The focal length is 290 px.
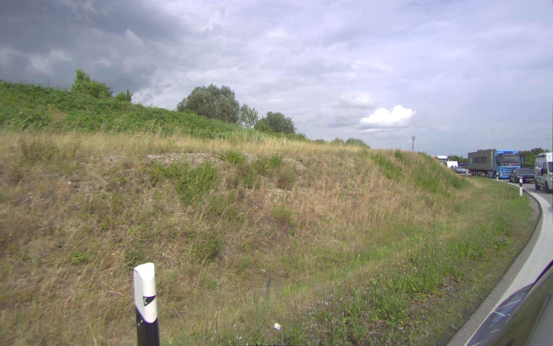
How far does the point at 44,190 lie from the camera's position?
4921mm

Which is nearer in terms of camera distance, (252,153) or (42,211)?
(42,211)

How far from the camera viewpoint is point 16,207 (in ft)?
14.7

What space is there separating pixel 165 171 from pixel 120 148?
1665mm

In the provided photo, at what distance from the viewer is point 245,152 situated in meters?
9.45

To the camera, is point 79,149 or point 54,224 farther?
point 79,149

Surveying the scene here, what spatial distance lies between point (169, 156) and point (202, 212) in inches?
85.8

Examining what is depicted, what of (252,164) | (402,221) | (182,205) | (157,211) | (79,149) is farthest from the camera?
(402,221)

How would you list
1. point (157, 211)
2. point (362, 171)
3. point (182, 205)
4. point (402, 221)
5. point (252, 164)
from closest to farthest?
point (157, 211)
point (182, 205)
point (252, 164)
point (402, 221)
point (362, 171)

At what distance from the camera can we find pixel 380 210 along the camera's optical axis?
31.2 feet

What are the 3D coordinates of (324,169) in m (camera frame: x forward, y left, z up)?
(10.46, -1.89, 0.01)

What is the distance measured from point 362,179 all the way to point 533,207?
21.7 ft

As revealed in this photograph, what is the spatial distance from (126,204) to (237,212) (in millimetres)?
2166

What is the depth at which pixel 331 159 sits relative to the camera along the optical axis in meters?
12.4

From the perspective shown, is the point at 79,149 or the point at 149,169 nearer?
the point at 149,169

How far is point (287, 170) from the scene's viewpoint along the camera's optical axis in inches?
346

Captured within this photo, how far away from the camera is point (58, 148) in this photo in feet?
21.1

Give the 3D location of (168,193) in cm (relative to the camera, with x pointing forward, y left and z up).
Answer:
(601, 219, -49)

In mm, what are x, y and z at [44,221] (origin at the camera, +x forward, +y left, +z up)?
(4486, 3578, -782)

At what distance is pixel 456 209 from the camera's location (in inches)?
482

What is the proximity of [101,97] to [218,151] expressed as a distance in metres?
18.1

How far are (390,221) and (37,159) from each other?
9252 millimetres

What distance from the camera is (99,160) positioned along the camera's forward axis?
6.16m
